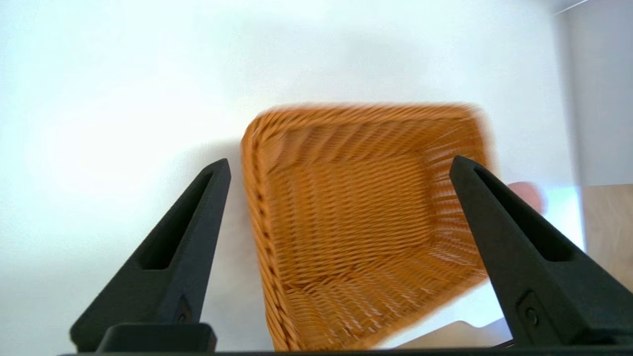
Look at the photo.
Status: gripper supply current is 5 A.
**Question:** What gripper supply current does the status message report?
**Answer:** 5 A

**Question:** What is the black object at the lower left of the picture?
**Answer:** A gripper finger

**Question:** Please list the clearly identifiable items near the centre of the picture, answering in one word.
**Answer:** Basket

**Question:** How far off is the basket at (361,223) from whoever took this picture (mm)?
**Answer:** 360

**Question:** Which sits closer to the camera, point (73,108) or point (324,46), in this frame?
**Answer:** point (73,108)

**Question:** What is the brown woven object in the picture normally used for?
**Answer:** It is normally used for holding or carrying items.

